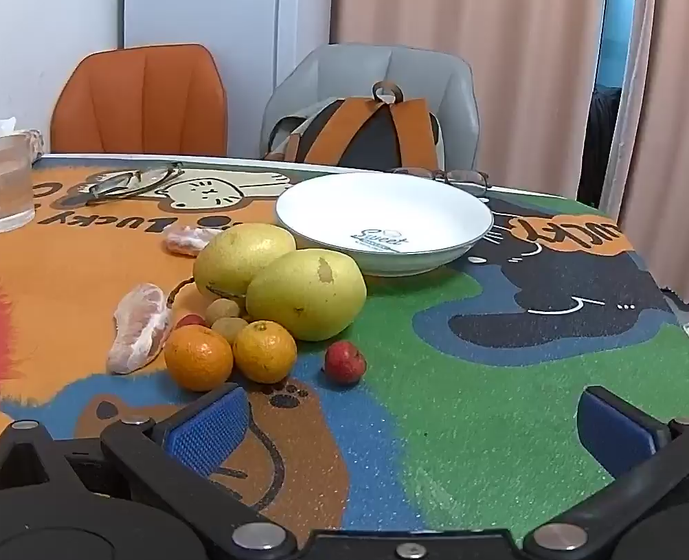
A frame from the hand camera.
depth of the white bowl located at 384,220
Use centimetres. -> 52.2 cm
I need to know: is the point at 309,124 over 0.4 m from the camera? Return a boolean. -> true
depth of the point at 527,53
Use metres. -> 1.464 m
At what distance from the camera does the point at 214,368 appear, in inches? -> 11.3 in
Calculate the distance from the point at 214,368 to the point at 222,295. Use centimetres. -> 8.1 cm
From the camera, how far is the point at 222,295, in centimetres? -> 35.6 cm
